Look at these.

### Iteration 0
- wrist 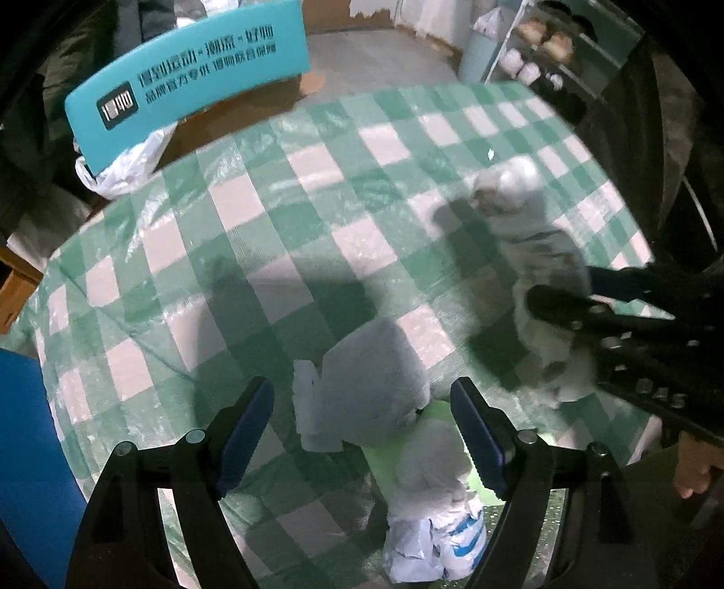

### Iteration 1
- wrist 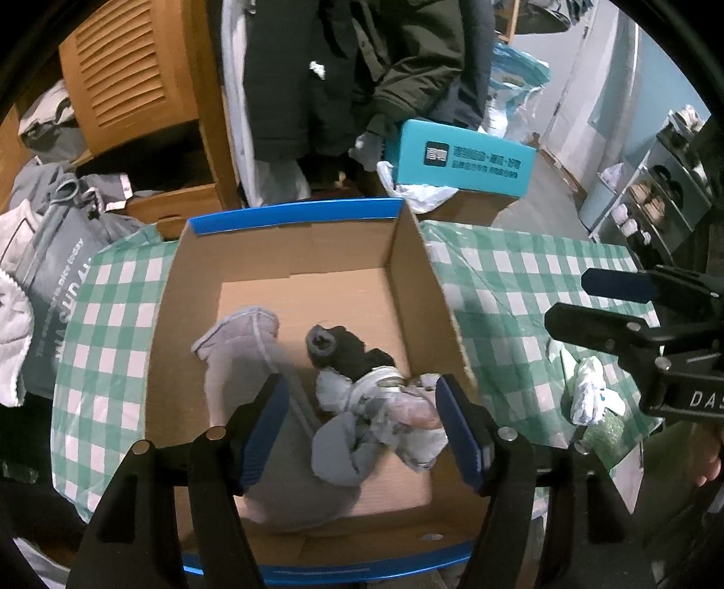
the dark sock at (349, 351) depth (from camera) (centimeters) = 25
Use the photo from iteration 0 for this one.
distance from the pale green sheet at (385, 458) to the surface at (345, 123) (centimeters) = 23
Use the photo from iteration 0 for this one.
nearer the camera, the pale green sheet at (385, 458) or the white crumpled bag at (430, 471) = white crumpled bag
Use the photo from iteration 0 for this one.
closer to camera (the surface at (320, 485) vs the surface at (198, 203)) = surface at (320, 485)
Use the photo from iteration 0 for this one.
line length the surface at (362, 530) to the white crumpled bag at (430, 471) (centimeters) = 7
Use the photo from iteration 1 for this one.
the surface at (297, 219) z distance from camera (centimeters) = 26
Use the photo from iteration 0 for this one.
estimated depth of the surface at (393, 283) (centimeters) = 17
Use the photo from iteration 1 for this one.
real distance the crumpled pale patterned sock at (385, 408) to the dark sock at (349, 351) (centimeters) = 8
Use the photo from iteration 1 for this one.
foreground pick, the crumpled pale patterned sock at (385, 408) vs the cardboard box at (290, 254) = crumpled pale patterned sock
